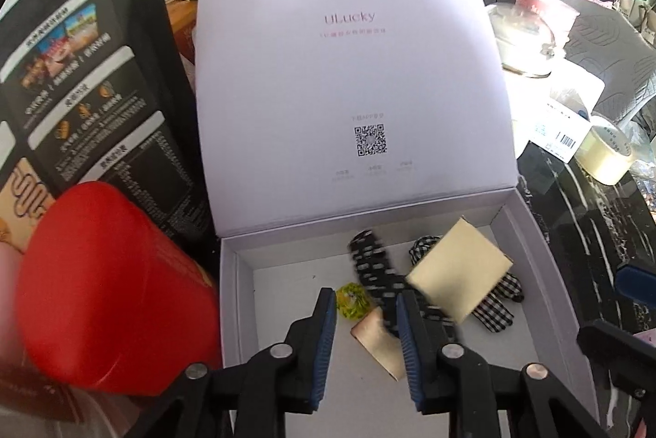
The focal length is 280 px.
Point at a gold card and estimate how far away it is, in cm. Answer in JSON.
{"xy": [463, 267], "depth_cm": 15.8}
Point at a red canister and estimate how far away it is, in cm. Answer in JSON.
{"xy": [138, 294], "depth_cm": 8.5}
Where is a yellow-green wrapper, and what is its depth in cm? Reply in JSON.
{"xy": [353, 302], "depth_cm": 18.9}
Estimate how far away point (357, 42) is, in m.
0.159
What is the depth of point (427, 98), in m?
0.172
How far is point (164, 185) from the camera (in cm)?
15.6
